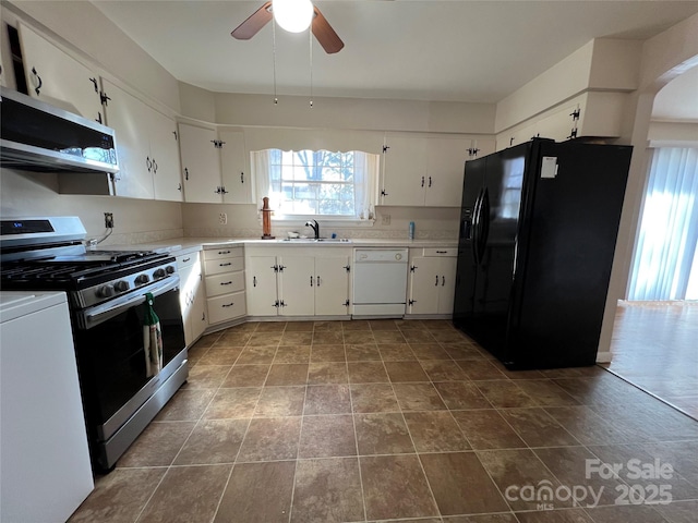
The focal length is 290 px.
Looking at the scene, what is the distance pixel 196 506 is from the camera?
1218 mm

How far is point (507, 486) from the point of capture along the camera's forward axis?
132 centimetres

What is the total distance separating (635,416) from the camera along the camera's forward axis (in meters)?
1.79

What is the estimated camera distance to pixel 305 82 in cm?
290

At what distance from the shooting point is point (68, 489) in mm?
1151

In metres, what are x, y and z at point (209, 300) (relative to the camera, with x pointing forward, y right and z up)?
(2.85, -1.39, -0.39)

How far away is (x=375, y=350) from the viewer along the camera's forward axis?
103 inches

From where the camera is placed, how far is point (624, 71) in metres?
2.12

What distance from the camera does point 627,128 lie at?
2191mm

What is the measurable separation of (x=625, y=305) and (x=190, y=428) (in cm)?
538

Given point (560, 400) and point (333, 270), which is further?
point (333, 270)

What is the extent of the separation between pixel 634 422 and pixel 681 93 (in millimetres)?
3374

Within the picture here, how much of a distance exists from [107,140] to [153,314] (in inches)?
43.5

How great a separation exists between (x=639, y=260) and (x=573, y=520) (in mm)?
4582

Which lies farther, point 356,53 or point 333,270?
point 333,270

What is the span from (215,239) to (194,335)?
47.0 inches

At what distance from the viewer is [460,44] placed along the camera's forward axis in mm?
2193

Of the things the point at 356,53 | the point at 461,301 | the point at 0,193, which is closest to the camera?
the point at 0,193

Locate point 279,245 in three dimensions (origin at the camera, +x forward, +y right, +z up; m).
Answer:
(3.08, -0.75, 0.17)

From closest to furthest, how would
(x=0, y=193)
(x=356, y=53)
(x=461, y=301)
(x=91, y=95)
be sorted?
1. (x=0, y=193)
2. (x=91, y=95)
3. (x=356, y=53)
4. (x=461, y=301)

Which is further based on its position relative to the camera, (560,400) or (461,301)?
(461,301)

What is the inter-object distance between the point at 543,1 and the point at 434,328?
2734 millimetres

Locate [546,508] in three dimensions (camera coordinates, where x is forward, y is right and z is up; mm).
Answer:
(1227, 851, -1062)
